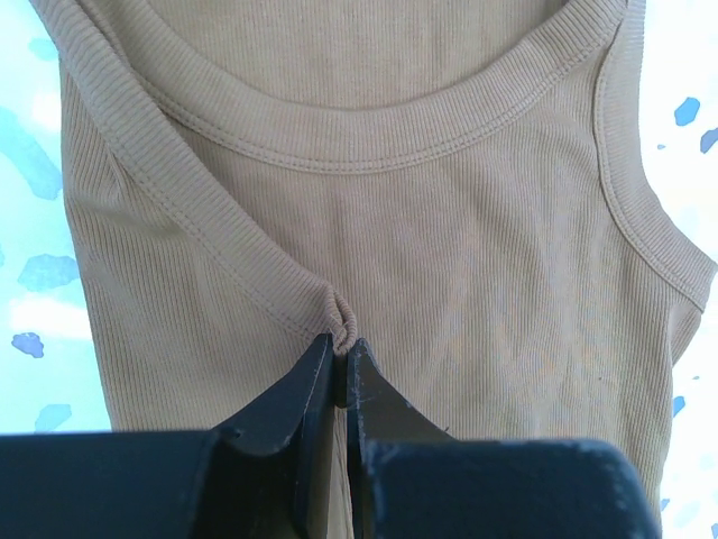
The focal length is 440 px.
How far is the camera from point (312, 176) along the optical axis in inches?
6.71

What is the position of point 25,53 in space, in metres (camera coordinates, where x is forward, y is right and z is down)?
(0.139, -0.109, -0.070)

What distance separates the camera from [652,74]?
197 mm

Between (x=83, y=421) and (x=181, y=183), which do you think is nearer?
(x=181, y=183)

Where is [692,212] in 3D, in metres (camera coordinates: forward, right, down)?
(0.219, 0.165, -0.031)

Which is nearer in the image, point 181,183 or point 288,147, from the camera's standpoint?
point 181,183

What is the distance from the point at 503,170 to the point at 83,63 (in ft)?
0.512

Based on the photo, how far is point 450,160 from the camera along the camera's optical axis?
181 millimetres

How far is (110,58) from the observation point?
0.429ft

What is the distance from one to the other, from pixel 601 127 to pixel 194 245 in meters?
0.180

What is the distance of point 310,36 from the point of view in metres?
0.159

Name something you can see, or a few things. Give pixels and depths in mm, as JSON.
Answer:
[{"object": "neckline", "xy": [370, 147], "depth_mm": 172}]

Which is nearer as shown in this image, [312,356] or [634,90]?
[312,356]

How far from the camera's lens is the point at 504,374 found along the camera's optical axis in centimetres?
20.7

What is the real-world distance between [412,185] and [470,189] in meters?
0.026

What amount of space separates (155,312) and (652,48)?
0.778 feet

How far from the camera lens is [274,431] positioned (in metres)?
0.072

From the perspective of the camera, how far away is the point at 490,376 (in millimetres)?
205
